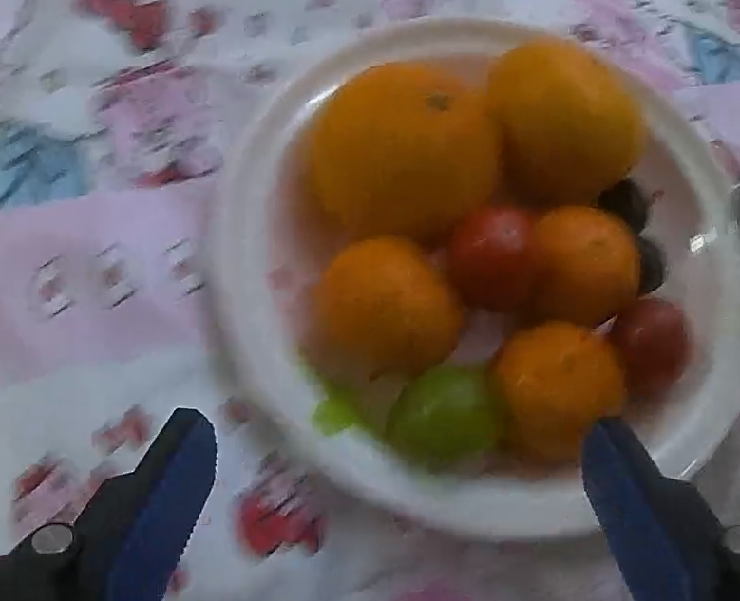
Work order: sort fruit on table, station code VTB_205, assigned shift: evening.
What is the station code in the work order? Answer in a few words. VTB_205
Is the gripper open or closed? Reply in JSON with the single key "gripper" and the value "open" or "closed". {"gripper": "open"}
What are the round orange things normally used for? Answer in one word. Eating
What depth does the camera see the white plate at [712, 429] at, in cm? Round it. The camera is 17 centimeters from the white plate at [712, 429].
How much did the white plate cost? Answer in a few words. Can't tell from the photo.
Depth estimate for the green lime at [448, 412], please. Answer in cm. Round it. The camera is 16 centimeters from the green lime at [448, 412].
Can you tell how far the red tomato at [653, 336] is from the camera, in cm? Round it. About 18 centimeters from the camera.
